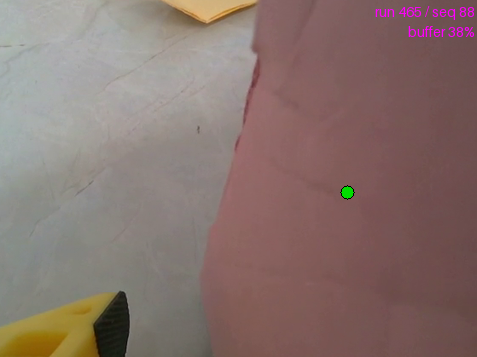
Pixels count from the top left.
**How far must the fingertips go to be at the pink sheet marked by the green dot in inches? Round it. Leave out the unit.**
2

